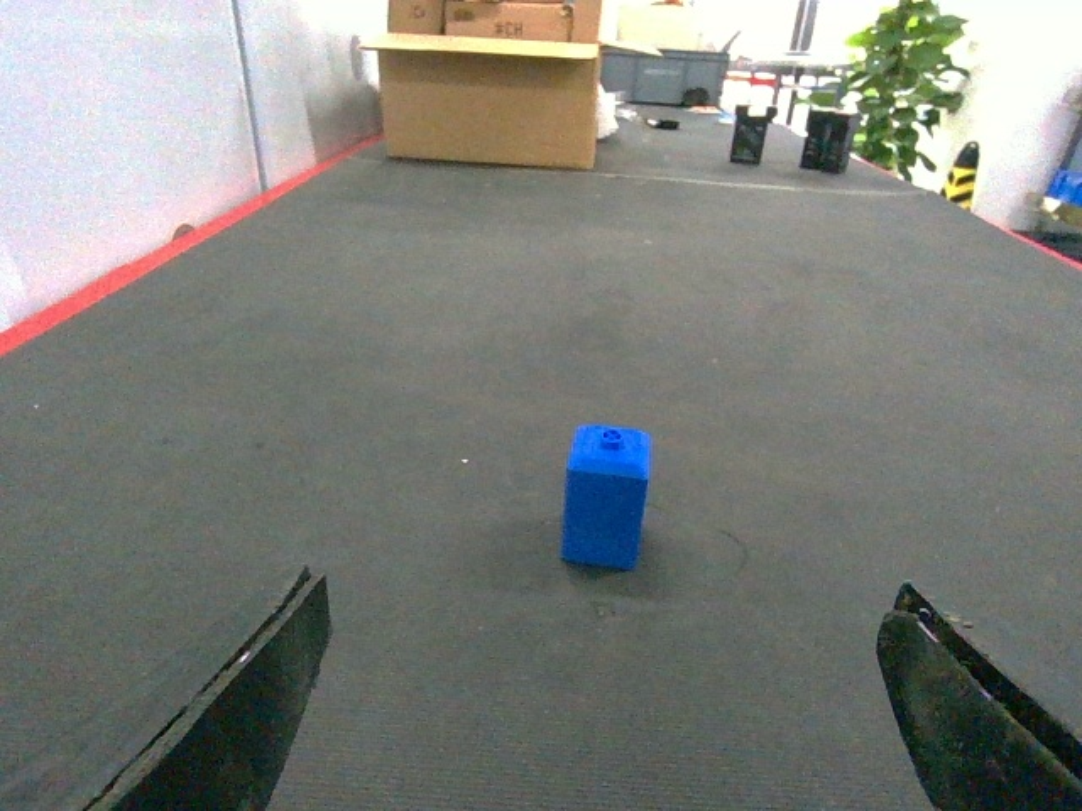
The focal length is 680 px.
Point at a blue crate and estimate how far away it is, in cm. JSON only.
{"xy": [611, 457], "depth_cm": 37.3}
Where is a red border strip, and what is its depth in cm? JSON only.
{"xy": [125, 274], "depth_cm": 80.1}
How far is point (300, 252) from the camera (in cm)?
88.6
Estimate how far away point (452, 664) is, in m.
0.335
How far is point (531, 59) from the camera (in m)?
1.354
